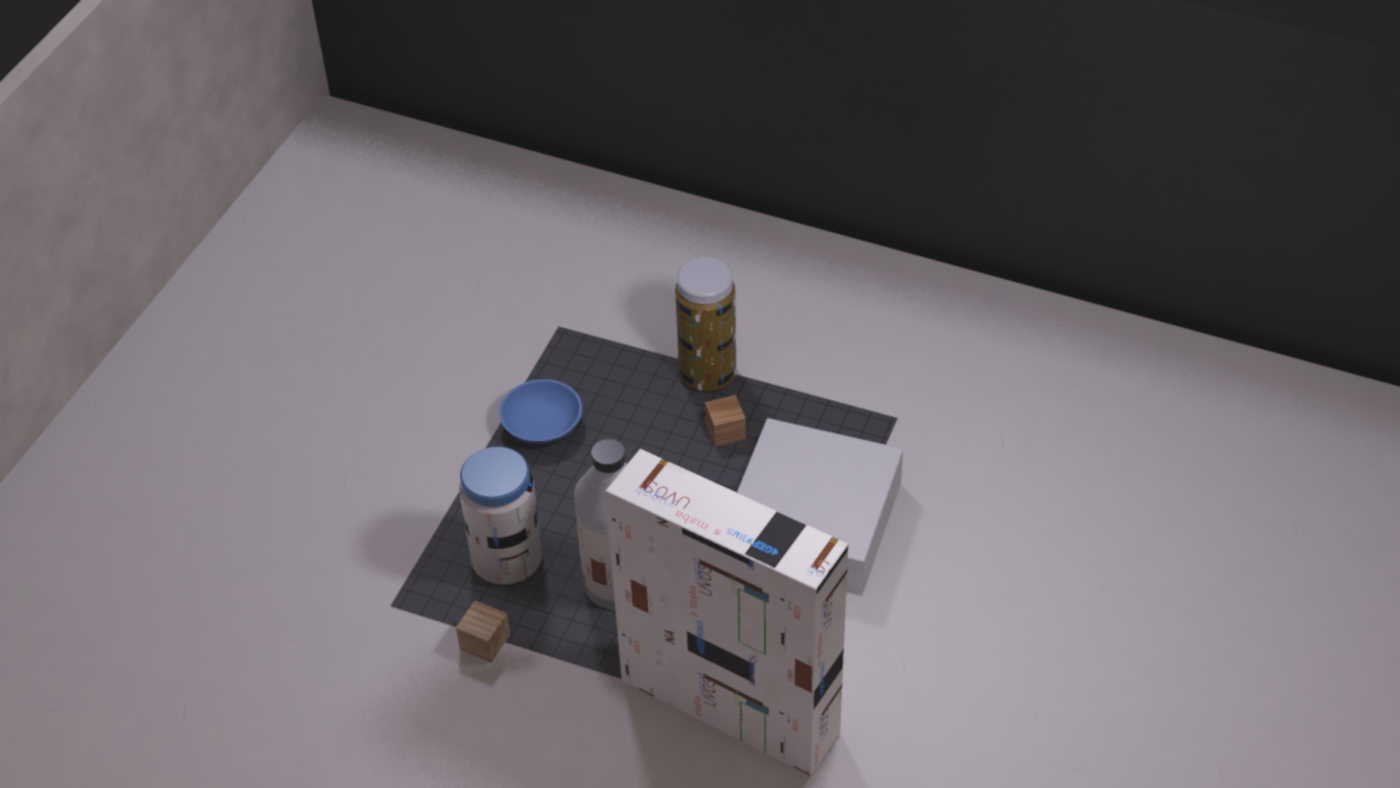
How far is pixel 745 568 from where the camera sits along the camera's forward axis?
5.871 ft

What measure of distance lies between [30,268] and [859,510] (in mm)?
863

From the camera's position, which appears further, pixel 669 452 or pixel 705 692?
pixel 669 452

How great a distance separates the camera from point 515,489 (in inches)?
79.62

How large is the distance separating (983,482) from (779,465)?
0.707ft

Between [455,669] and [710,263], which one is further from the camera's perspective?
[710,263]

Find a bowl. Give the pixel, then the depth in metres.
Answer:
[540, 411], 2.263 metres

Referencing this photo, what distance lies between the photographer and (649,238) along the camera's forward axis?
2.44m

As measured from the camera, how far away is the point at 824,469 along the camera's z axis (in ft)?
7.01

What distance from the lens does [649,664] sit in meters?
1.99

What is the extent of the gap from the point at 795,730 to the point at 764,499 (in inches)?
10.81

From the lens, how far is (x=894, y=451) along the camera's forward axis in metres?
2.15

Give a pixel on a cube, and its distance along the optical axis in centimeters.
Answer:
(725, 420), 220.9 centimeters

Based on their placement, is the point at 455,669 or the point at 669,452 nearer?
the point at 455,669

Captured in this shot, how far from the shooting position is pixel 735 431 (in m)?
2.22

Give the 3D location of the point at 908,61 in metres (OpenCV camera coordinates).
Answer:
(0.216, -0.345, 2.239)

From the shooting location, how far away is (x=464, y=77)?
252.6cm

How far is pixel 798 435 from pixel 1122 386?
0.37 m

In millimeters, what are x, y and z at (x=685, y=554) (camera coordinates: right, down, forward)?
(-12, 136, 1826)
